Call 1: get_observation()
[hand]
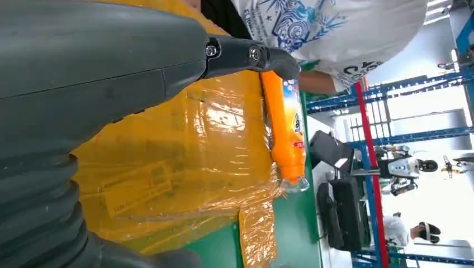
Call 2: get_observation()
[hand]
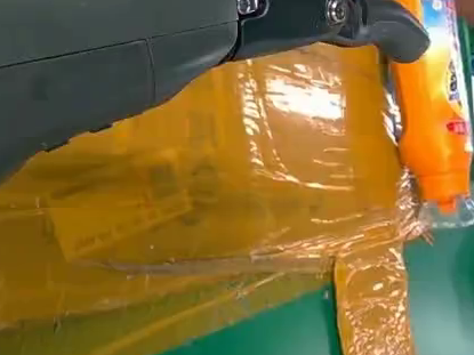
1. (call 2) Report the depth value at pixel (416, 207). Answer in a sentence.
The camera is 0.536 m from pixel (416, 207).
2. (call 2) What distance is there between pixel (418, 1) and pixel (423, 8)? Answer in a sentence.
I'd say 0.008 m.
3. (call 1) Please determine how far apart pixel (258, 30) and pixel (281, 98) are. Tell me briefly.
Roughly 0.253 m in a straight line.
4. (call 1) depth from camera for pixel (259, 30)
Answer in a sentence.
It's about 0.642 m away.
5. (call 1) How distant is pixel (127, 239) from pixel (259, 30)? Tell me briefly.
Around 0.587 m.
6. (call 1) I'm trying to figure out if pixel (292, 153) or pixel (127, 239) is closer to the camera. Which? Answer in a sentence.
Pixel (127, 239) is nearer.
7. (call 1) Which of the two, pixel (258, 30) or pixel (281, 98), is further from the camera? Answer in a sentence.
It's pixel (258, 30).
